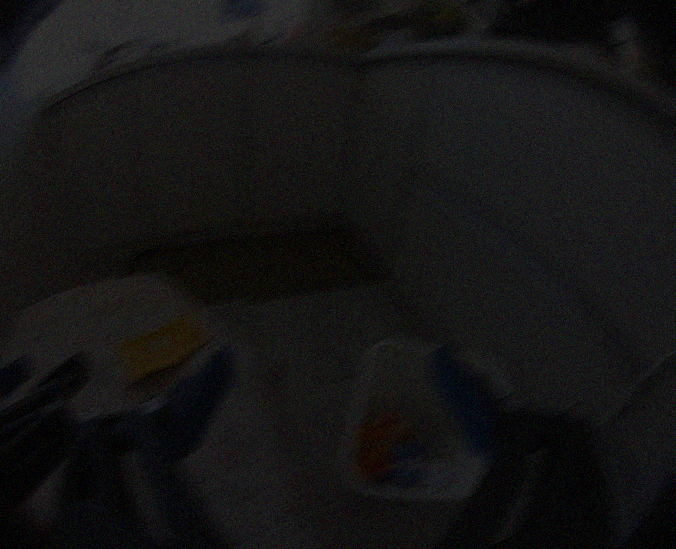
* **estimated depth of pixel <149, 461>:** 1.6 in
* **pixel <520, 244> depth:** 14.4 in
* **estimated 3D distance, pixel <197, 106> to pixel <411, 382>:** 38.0 in
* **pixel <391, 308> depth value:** 32.0 in
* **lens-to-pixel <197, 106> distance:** 24.6 in
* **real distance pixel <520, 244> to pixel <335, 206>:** 32.0 in
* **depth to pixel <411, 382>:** 16.1 in
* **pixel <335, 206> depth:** 42.2 in
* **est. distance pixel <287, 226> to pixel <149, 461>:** 42.5 in
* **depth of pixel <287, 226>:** 42.3 in
